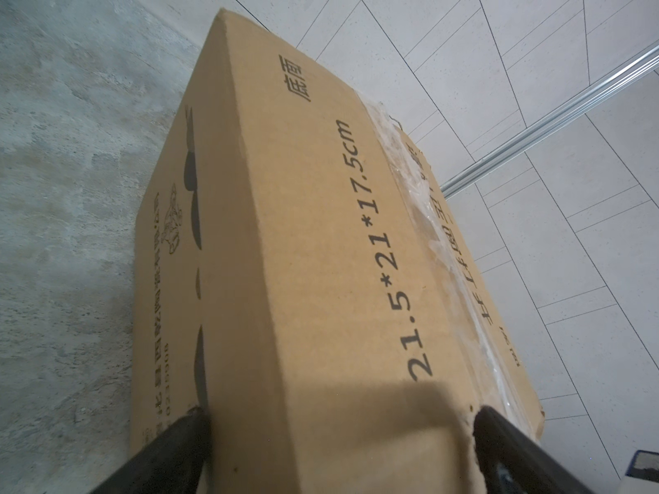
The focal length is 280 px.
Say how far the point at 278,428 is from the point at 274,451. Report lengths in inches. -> They're about 0.2 inches apart.
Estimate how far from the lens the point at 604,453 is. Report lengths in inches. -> 19.5 inches, roughly.
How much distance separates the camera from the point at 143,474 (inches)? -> The point at 143,474 sits about 2.5 inches away.
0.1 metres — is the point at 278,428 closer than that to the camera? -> yes
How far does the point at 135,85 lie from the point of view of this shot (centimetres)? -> It's about 31.4 centimetres away.
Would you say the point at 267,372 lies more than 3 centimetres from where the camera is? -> yes
